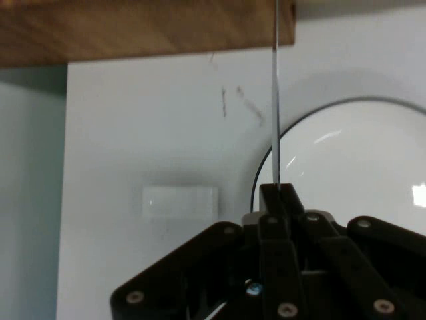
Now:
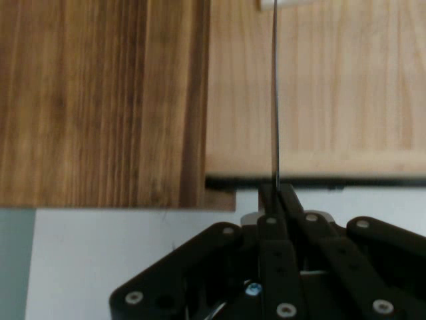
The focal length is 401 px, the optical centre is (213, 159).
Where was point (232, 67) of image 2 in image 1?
out of view
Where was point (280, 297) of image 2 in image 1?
on the gripper
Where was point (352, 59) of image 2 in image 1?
out of view
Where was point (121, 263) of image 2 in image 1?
[165, 115]
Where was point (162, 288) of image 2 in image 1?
on the gripper
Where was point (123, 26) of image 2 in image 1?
out of view
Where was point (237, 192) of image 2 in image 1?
[296, 25]
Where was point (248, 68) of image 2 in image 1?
out of view
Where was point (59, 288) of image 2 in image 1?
[99, 146]
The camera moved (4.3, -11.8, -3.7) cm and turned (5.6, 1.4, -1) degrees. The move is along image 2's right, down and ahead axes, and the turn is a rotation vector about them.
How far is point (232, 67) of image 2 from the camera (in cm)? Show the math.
In image 1: out of view, so can't triangulate
Depth by eye ≈ 41.3 cm
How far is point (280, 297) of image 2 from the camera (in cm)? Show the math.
In image 1: it moves with the camera, so can't triangulate
Depth by eye ≈ 9.7 cm
